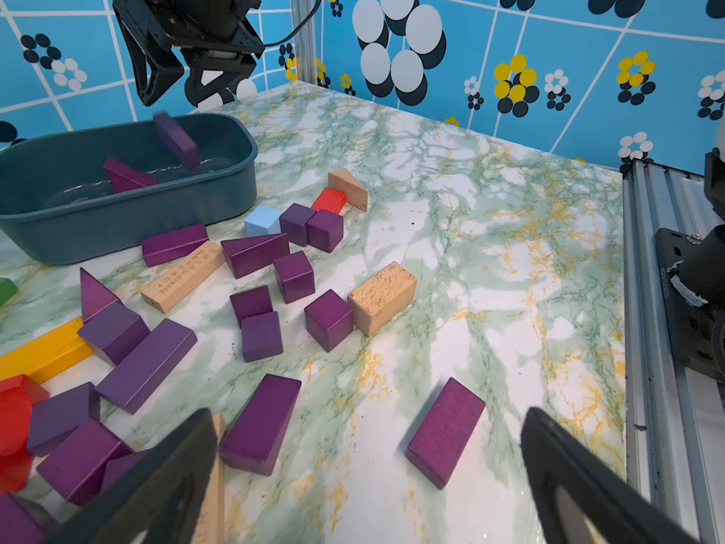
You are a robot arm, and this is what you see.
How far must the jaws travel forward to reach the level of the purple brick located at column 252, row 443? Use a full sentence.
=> Counting only the direction the gripper points, the purple brick located at column 252, row 443 is ahead of the jaw tips by 5.7 centimeters.
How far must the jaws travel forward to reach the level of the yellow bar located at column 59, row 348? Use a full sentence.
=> Counting only the direction the gripper points, the yellow bar located at column 59, row 348 is ahead of the jaw tips by 11.3 centimeters.
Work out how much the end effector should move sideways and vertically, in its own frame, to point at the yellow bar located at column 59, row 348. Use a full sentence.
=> Aligning the claw with the yellow bar located at column 59, row 348 in the gripper's own frame takes 22.4 centimeters left and 8.0 centimeters down.
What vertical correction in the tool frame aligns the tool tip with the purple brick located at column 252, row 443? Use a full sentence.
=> The up/down move of the end effector in its own frame that lines it up with the purple brick located at column 252, row 443 is 9.8 centimeters down.
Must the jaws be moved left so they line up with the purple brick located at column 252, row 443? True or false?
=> True.
